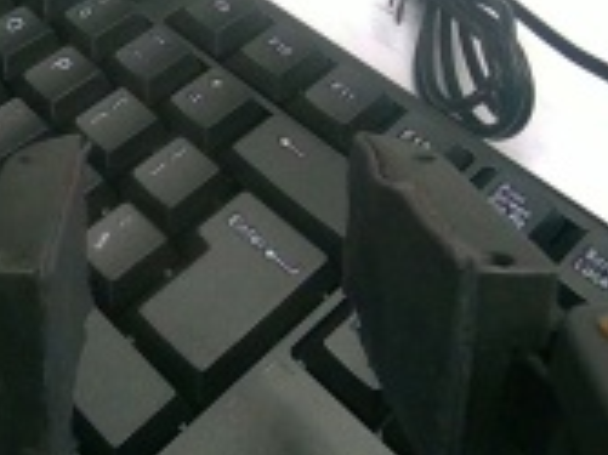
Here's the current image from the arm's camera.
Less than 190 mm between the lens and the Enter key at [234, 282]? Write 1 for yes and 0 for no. 1
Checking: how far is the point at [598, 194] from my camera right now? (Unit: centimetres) 19.7 cm.
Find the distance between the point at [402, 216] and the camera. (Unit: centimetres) 8.8 cm.
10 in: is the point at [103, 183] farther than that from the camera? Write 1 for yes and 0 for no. 0
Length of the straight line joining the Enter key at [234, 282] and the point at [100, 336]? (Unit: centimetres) 2.6 cm.
